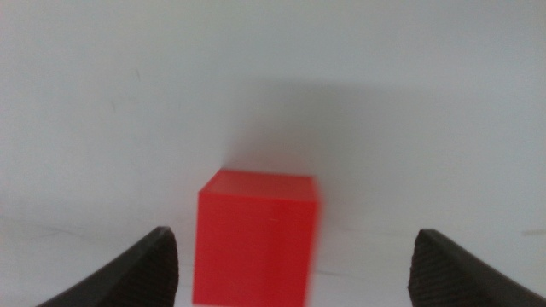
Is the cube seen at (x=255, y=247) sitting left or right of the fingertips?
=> Left
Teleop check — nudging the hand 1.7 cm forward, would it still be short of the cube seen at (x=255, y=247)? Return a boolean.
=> True
